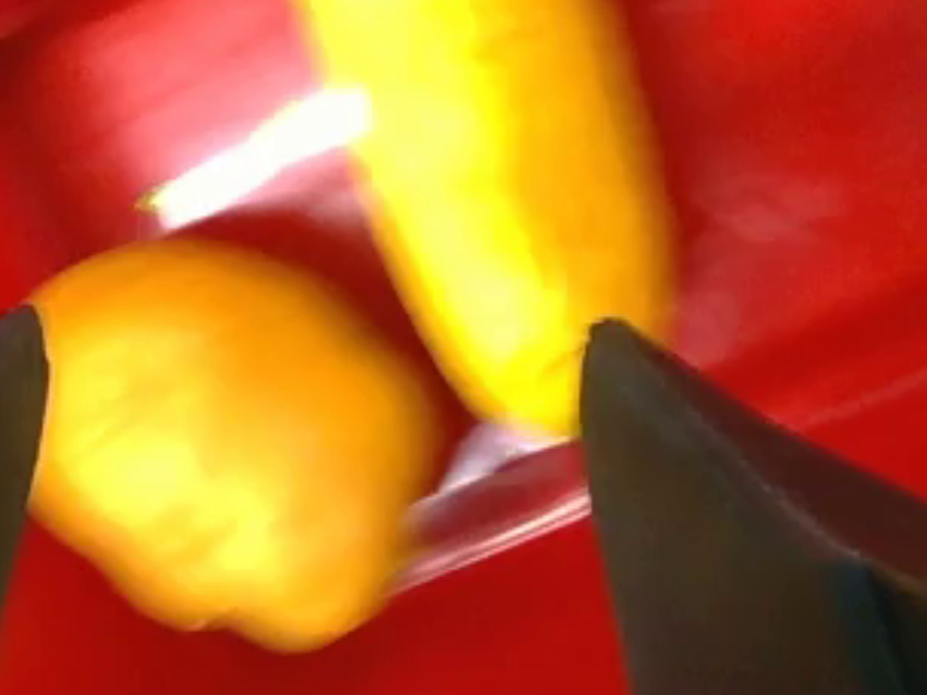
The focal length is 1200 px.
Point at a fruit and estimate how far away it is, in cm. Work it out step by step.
Pixel: (239, 446)
Endpoints: (180, 626), (261, 257)
Apparent span = √((261 − 180)² + (626 − 257)²) = 378 px
Physical span ≈ 7.2 cm
Distance = focal length × physical span / apparent span = 1200 × 7.2 / 378 = 22.9 cm
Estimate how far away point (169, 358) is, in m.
0.219
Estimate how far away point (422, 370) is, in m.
0.251
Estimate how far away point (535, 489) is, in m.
0.250
